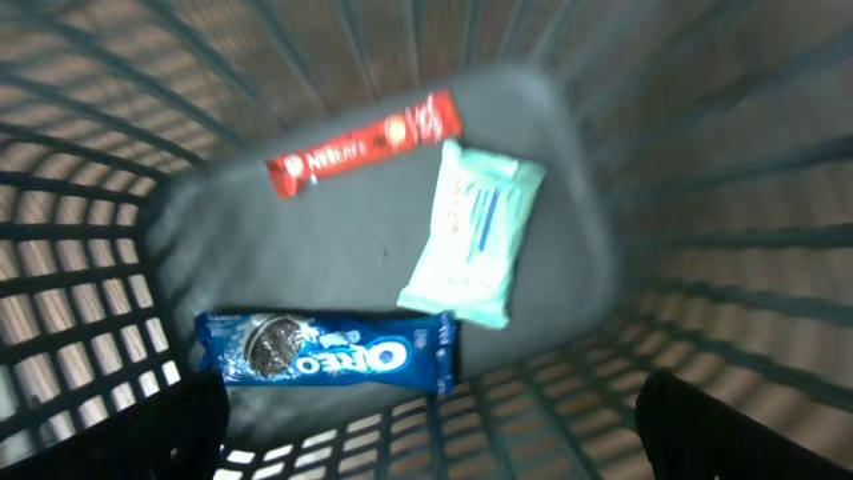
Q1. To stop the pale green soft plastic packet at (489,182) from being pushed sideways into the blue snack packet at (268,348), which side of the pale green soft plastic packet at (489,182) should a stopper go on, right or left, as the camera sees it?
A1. Left

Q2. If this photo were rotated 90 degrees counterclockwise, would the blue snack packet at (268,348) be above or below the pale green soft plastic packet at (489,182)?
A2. Below

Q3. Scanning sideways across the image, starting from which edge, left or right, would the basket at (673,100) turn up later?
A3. Left

